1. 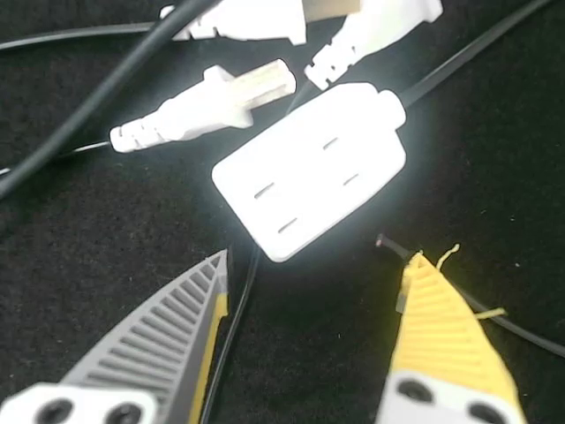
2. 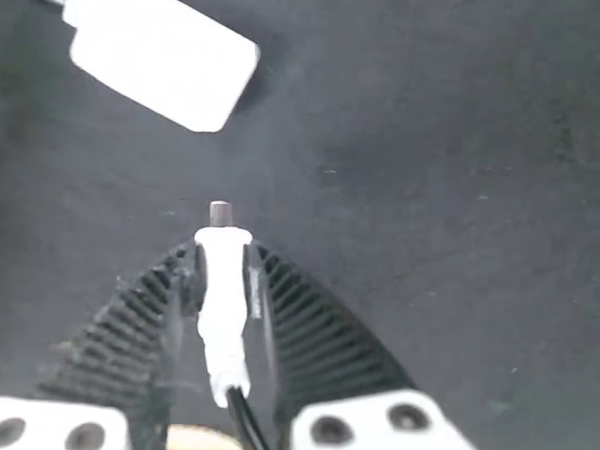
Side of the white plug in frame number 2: left.
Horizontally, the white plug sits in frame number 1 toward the right.
